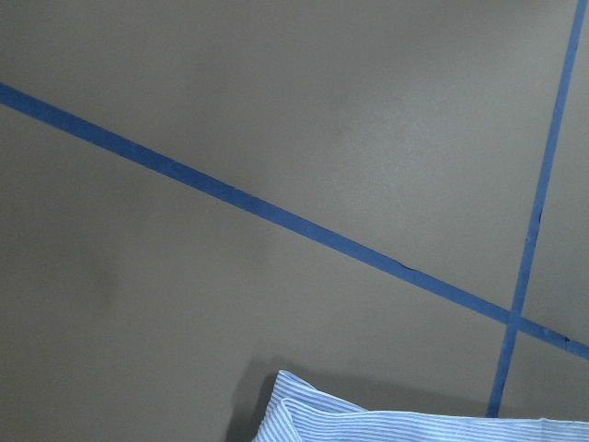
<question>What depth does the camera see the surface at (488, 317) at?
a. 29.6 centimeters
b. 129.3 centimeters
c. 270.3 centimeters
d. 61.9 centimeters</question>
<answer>a</answer>
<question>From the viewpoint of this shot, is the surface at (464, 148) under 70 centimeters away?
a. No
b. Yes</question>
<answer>b</answer>
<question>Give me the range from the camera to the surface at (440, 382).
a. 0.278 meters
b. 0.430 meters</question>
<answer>a</answer>
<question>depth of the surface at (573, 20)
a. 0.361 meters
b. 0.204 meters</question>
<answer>a</answer>
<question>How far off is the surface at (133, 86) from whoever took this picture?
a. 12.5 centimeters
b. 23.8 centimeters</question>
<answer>b</answer>
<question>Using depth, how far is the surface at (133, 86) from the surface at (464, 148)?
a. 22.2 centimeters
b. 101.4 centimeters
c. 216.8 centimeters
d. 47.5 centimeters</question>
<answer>a</answer>
